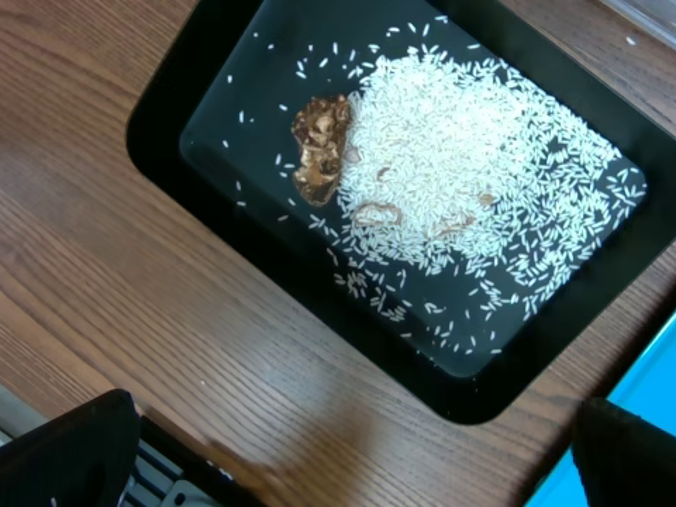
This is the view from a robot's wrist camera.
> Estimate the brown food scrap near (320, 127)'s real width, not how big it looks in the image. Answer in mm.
25 mm
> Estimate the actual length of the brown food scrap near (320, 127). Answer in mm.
59 mm
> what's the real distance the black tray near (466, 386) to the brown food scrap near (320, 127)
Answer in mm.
181 mm
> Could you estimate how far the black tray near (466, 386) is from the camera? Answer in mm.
288 mm
